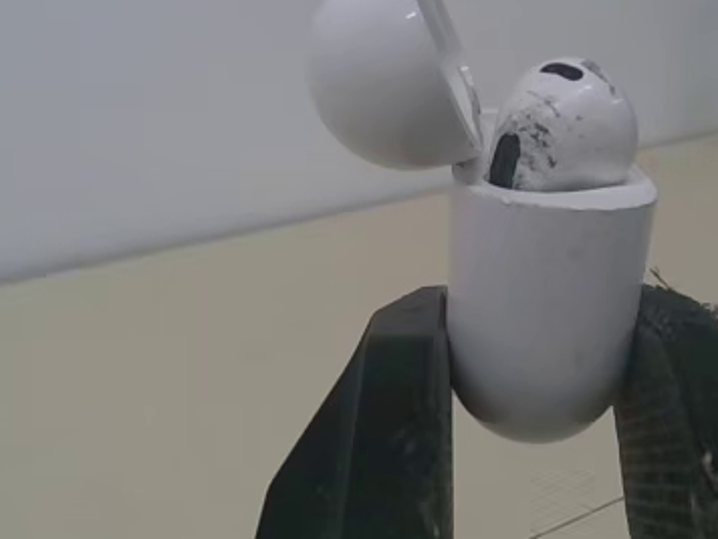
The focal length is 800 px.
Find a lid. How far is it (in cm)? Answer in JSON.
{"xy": [392, 87], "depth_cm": 7.0}
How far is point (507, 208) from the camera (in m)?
0.075
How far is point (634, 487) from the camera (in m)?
0.082
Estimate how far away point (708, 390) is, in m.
0.071
